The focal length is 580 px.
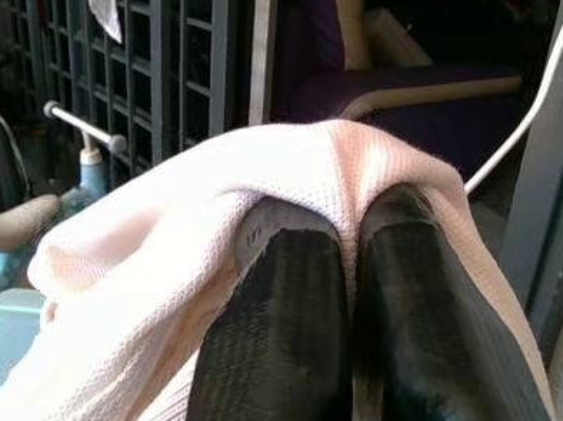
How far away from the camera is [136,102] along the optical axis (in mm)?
1398

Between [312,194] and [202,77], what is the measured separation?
1204 millimetres

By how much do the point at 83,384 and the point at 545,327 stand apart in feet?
2.405

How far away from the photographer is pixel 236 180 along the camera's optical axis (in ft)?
0.296

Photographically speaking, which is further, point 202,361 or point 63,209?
point 63,209

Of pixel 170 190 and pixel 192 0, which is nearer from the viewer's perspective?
pixel 170 190

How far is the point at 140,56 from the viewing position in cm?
134.6

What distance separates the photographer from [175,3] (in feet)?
3.874

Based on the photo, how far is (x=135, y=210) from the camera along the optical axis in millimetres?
126

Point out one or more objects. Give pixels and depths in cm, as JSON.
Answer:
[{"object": "cloth", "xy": [142, 303], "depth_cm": 9.3}]

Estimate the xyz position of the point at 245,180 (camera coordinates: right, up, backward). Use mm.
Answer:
(-6, 5, -88)

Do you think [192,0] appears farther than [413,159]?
Yes

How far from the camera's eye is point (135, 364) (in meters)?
0.092

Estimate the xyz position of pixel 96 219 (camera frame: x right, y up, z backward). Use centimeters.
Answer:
(-4.3, -0.2, -13.6)

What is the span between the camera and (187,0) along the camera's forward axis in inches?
45.80

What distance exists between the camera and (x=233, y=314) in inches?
2.61

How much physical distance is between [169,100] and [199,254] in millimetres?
1219

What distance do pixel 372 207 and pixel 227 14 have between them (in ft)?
3.488
